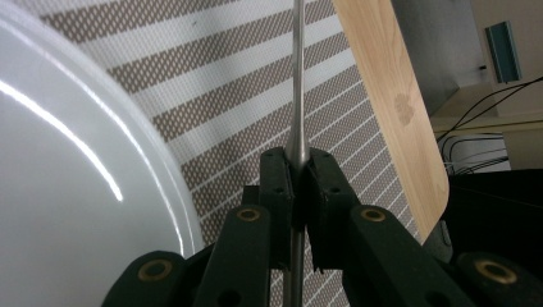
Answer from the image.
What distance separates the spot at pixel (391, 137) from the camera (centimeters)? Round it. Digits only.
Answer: 20
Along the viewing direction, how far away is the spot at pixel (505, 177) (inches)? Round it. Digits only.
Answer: 36
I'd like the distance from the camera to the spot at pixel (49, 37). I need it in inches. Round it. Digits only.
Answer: 3
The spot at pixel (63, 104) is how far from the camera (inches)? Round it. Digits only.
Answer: 3
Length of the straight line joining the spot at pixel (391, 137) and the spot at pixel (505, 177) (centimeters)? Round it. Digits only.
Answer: 101
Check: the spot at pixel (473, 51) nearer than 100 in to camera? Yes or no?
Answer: yes
